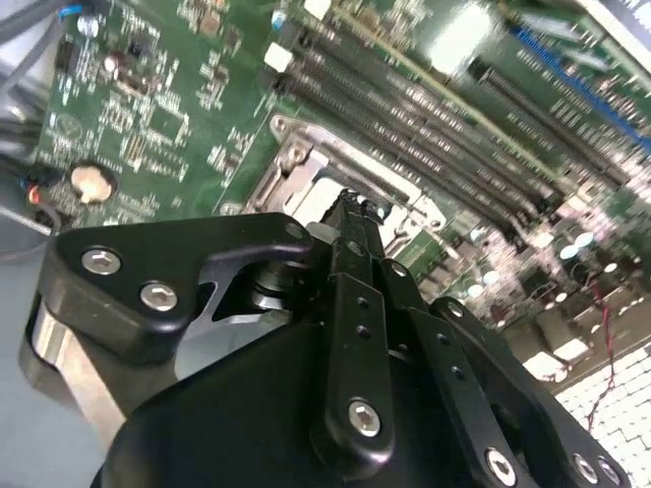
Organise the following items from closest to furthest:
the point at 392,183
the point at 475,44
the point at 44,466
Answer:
1. the point at 475,44
2. the point at 392,183
3. the point at 44,466

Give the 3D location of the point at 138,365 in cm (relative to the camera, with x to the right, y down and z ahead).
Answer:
(-3.1, 2.1, 6.8)

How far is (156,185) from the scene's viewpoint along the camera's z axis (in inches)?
8.17

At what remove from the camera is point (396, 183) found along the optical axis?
198 mm

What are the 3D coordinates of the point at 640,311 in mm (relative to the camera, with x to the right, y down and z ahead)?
(168, 37, 211)

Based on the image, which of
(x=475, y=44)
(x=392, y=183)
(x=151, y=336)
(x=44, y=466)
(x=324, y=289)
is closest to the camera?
(x=151, y=336)

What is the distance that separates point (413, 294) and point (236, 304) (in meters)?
0.05

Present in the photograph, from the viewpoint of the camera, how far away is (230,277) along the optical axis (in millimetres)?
95

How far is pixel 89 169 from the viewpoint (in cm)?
19.7

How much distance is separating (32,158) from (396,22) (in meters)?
0.20

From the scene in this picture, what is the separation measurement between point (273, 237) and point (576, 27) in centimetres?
9.4

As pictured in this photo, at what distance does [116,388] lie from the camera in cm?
6.3

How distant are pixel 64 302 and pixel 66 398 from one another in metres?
0.02

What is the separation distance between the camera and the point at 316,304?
0.331 feet

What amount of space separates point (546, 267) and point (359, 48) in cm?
15.7

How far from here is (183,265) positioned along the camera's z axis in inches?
3.10

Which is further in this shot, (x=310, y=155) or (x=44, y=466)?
(x=44, y=466)

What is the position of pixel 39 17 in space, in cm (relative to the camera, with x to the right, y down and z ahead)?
(-9.6, -7.6, 13.4)

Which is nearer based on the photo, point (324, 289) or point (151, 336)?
point (151, 336)

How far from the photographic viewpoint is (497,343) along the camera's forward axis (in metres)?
0.11

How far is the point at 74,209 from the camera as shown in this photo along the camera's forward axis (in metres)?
0.22

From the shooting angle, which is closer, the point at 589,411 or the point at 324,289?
the point at 324,289

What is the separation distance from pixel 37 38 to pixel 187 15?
79 millimetres
